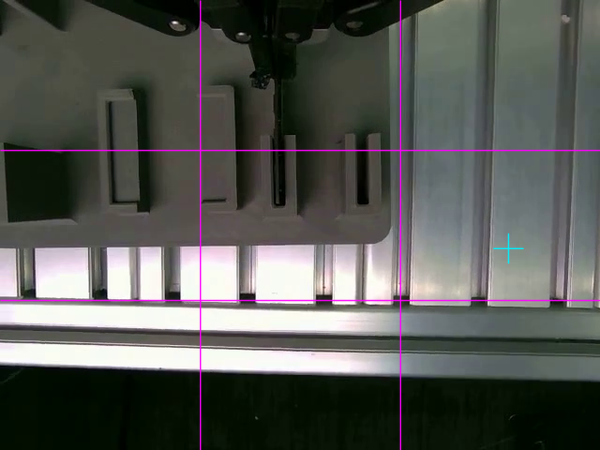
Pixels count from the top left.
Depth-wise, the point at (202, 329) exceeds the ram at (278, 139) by 2.6 centimeters.
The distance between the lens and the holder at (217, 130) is 17.3 centimeters.
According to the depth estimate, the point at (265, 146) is 16.6 centimeters from the camera.
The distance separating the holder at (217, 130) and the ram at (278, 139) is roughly 3.0 centimeters.
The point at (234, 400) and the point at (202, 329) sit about 94.2 centimeters from each other.
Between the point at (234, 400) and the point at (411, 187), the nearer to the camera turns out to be the point at (411, 187).
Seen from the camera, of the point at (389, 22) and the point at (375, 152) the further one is the point at (375, 152).
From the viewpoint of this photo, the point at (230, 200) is 17.6 centimeters away.
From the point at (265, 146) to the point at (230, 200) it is 3.1 centimeters.
